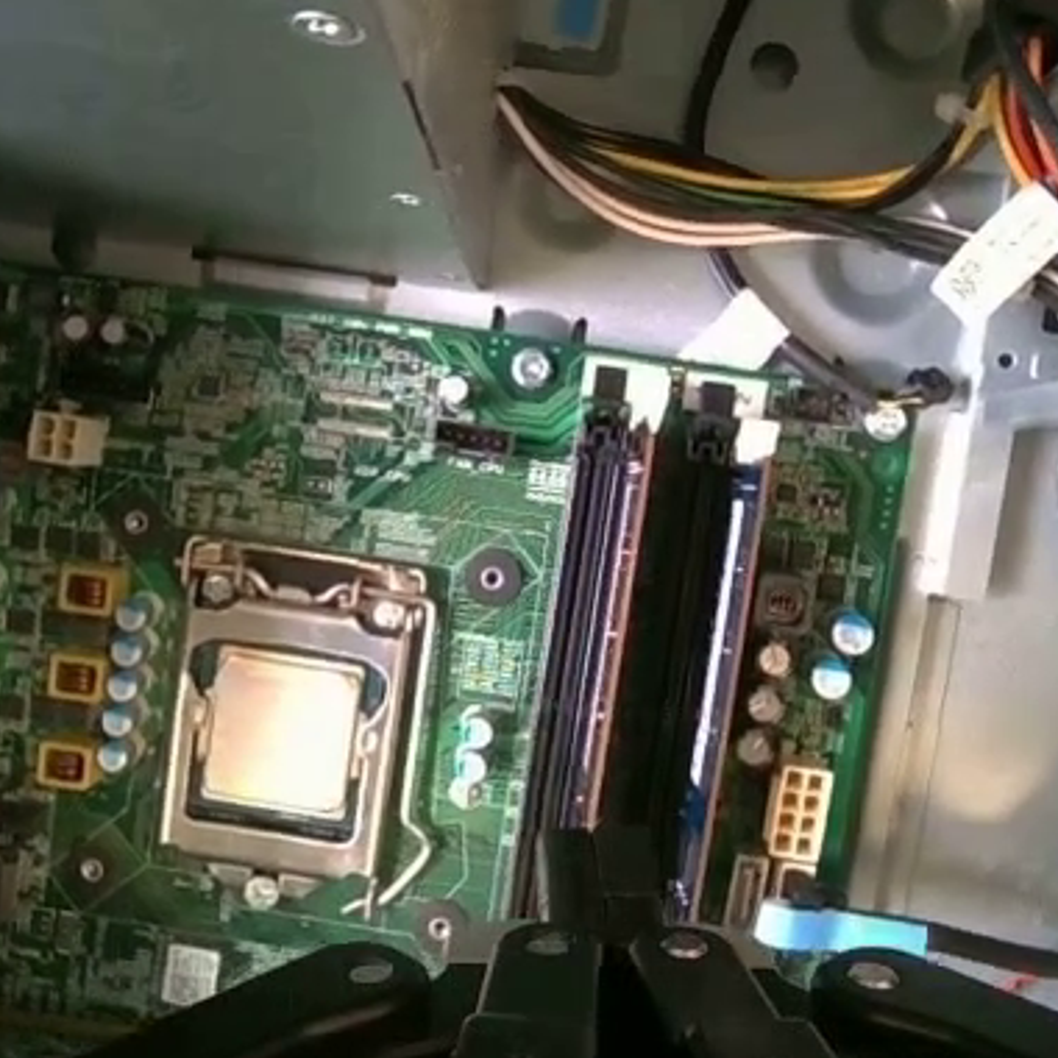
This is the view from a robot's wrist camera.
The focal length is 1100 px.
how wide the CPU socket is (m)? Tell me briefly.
About 0.049m, judging by the image.

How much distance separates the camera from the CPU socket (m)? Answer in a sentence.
It's about 0.224m away.

